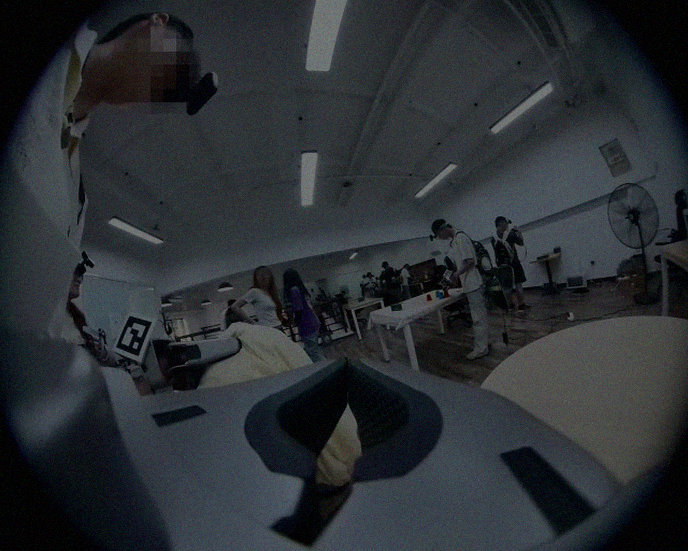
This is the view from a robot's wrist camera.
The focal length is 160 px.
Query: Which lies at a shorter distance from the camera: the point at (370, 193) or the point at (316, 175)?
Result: point at (316, 175)
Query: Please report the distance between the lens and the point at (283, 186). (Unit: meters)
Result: 3.65
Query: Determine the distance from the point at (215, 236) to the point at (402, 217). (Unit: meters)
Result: 6.14
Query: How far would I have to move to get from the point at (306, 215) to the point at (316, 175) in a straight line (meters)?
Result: 1.29
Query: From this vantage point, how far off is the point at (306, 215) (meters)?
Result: 4.60
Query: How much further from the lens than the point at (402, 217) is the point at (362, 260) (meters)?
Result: 1.78
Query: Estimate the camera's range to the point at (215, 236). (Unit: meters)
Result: 3.85
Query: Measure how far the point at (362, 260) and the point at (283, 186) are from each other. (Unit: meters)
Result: 4.60
